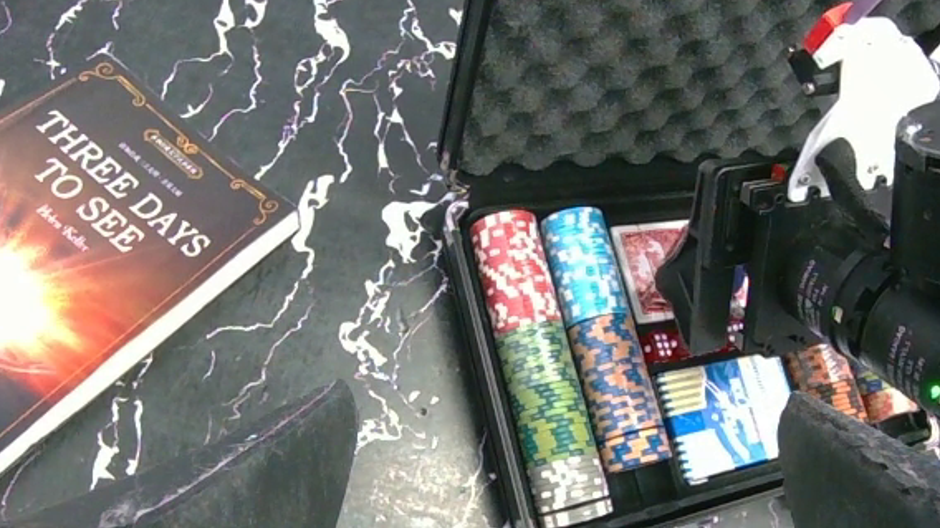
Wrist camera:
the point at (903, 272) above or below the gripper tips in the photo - above
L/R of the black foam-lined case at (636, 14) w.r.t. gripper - right
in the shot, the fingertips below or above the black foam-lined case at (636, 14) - below
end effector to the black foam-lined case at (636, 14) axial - 26.1 centimeters
